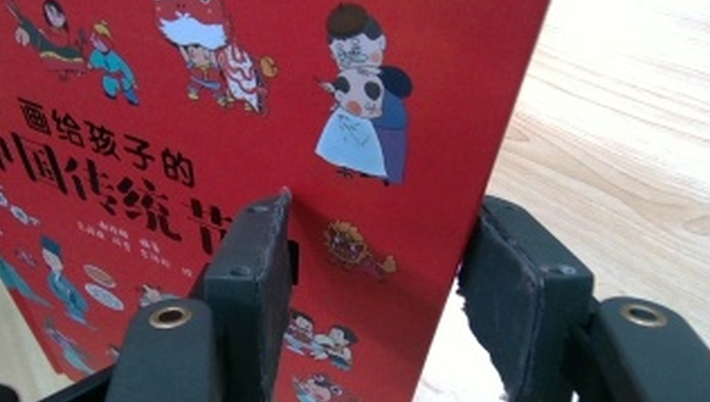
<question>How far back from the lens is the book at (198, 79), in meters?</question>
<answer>0.085m</answer>
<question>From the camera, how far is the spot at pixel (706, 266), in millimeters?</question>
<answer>242mm</answer>
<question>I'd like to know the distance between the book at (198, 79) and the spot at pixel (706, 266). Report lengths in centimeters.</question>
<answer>25.8cm</answer>
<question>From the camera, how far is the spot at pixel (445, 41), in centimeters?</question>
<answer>6.6cm</answer>
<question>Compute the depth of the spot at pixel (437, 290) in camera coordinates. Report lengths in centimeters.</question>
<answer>9.2cm</answer>
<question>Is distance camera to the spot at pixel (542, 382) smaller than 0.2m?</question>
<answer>Yes</answer>
